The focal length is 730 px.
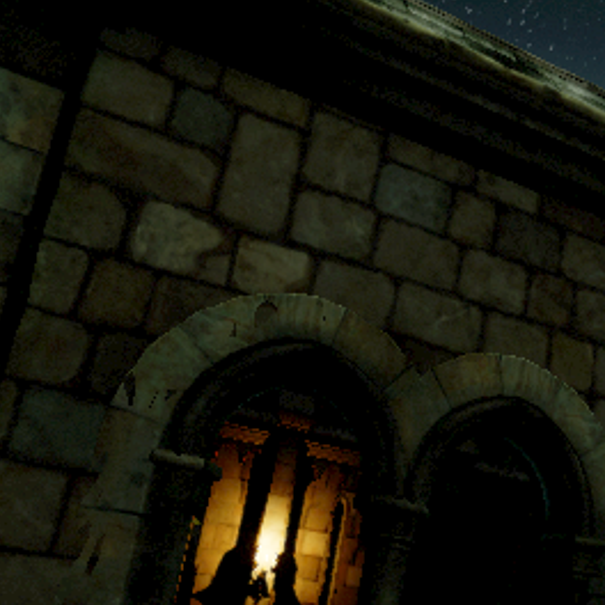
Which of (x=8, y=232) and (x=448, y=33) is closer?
(x=8, y=232)

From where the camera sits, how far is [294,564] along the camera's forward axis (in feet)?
47.4

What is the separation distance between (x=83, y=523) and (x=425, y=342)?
1.63m

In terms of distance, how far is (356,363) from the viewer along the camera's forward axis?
132 inches

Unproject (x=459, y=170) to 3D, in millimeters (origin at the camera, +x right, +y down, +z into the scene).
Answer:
(805, -660, 3830)

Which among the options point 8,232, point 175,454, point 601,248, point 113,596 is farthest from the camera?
point 601,248

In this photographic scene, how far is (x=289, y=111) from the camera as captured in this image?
12.2 ft

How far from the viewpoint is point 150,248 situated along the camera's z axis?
332 centimetres

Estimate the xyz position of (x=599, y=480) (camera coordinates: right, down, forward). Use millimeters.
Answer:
(1475, 867, 3403)

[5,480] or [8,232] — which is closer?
[5,480]

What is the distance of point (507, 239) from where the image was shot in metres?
3.76

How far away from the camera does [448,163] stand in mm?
3831

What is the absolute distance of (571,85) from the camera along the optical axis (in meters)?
5.68

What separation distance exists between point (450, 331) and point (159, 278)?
130 cm

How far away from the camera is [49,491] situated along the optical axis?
2904 millimetres

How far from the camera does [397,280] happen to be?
11.6 ft

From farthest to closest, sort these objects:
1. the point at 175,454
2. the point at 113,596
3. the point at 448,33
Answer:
the point at 448,33, the point at 175,454, the point at 113,596

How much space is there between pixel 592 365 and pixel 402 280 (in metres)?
1.10

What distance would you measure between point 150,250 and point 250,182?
55 centimetres

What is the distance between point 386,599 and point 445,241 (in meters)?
1.74

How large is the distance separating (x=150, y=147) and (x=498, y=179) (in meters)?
1.67

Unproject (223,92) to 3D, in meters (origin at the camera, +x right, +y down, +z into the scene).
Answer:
(-0.31, -0.90, 3.65)
